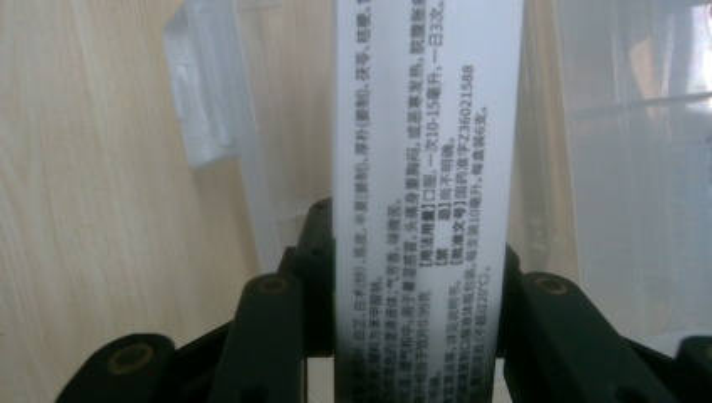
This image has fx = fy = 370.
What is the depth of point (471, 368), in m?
0.072
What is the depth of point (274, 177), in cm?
24.0
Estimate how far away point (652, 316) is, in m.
0.287
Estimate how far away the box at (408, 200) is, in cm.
6.8
